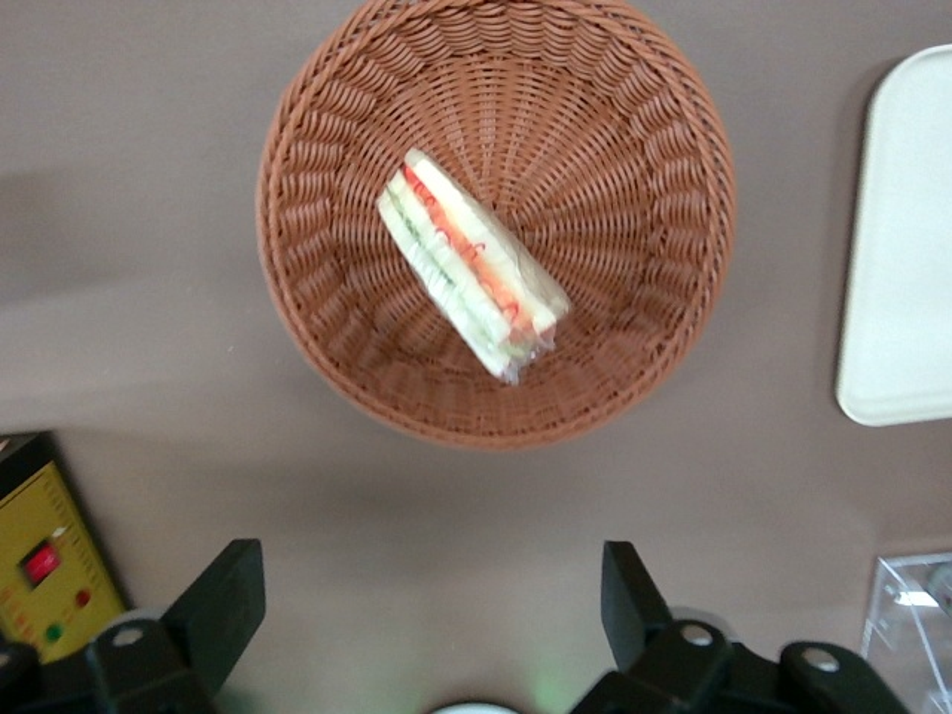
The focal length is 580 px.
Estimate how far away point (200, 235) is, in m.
0.408
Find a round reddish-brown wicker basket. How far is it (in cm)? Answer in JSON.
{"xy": [327, 342], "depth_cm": 39.2}
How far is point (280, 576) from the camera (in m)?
0.532
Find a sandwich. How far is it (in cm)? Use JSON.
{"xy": [472, 268], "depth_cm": 32.0}
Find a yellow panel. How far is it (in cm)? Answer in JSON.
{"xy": [46, 567], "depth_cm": 44.7}
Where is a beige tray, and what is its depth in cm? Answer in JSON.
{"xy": [902, 268], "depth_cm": 41.3}
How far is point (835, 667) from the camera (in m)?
0.092
